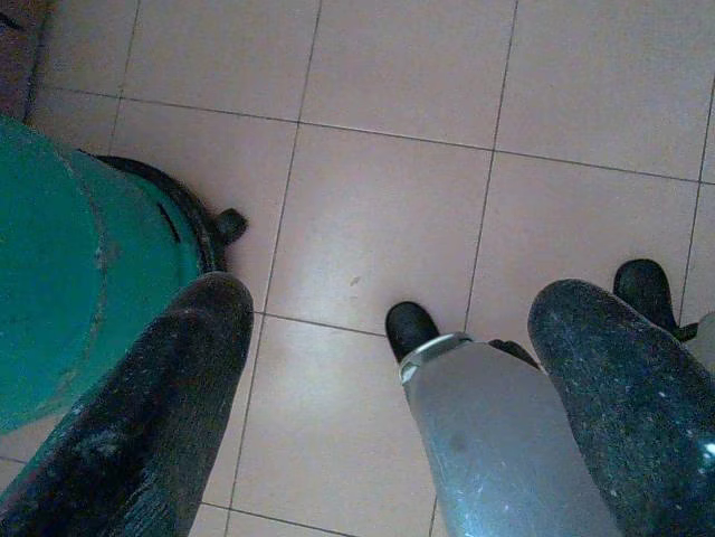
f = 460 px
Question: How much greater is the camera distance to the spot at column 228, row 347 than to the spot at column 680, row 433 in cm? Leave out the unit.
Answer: 2.6

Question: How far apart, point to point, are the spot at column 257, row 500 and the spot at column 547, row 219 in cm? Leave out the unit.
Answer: 58.2

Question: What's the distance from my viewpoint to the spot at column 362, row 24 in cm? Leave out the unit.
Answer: 64.8

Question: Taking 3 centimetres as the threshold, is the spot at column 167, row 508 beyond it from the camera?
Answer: Yes.

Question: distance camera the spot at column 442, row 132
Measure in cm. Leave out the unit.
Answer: 63.8

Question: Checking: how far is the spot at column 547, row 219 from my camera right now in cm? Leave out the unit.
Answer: 62.7

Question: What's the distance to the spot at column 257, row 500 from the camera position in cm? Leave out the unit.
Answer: 65.9

